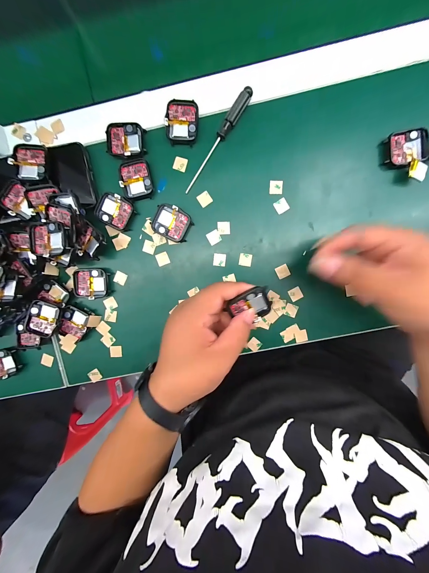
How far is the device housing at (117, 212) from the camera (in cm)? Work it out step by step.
Opposite edges: (97, 203), (130, 218)
Actual span ≈ 4.5 cm
Apparent span = √((130 - 97)² + (218 - 203)²) = 36 px
Focal length ≈ 220 px
Depth = focal length × actual span / apparent span = 220 × 4.5 / 36 = 27.5 cm
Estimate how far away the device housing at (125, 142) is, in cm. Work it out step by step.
Opposite edges: (106, 140), (143, 140)
Actual span ≈ 4.4 cm
Apparent span = 143 - 106 = 37 px
Depth = focal length × actual span / apparent span = 220 × 4.4 / 37 = 26.2 cm
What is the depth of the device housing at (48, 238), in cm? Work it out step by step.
Opposite edges: (30, 239), (65, 239)
Actual span ≈ 4.0 cm
Apparent span = 65 - 30 = 35 px
Depth = focal length × actual span / apparent span = 220 × 4.0 / 35 = 25.1 cm
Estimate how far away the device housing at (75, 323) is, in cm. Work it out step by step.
Opposite edges: (73, 307), (64, 336)
Actual span ≈ 4.1 cm
Apparent span = √((73 - 64)² + (336 - 307)²) = 30 px
Depth = focal length × actual span / apparent span = 220 × 4.1 / 30 = 30.1 cm
